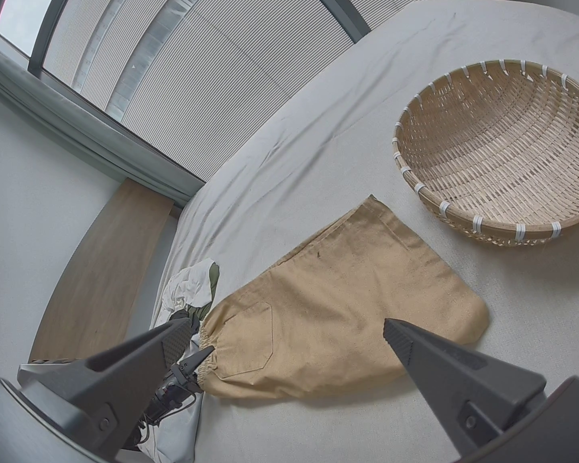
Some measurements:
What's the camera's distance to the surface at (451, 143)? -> Looks like 24.6 centimeters.
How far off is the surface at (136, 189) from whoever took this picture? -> 120.6 centimeters from the camera.
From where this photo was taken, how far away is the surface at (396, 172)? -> 31.4 centimeters.
